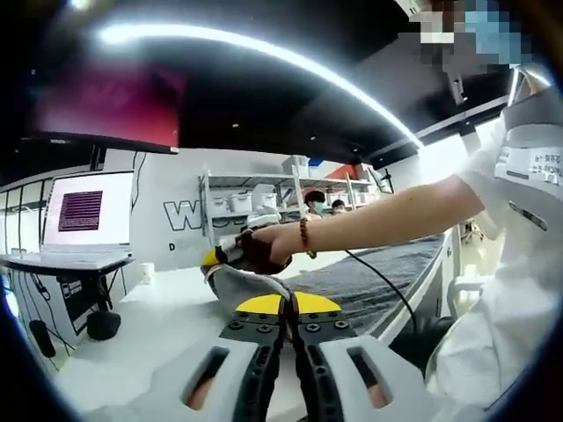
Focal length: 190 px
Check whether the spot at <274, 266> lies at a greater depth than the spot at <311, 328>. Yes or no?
yes
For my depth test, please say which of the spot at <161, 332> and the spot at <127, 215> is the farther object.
the spot at <127, 215>
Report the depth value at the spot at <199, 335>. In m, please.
0.241 m
